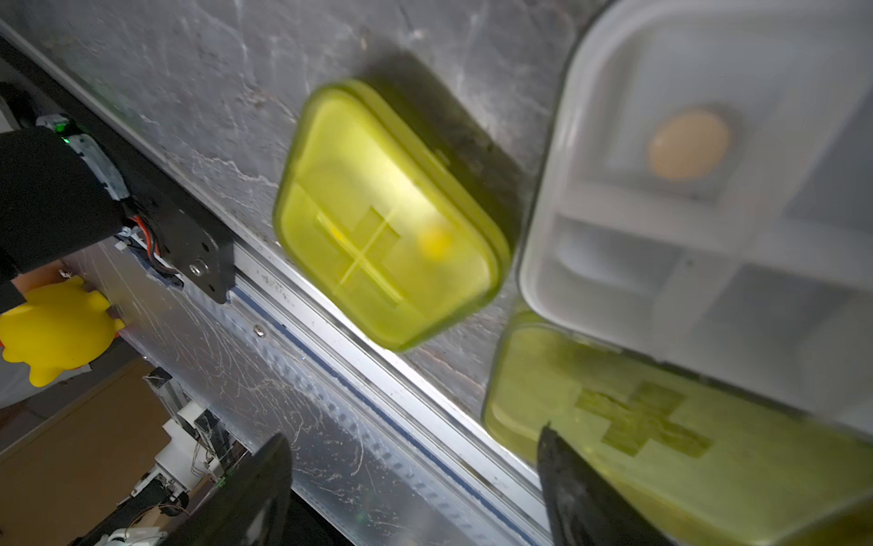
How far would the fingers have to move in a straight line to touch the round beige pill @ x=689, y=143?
99 mm
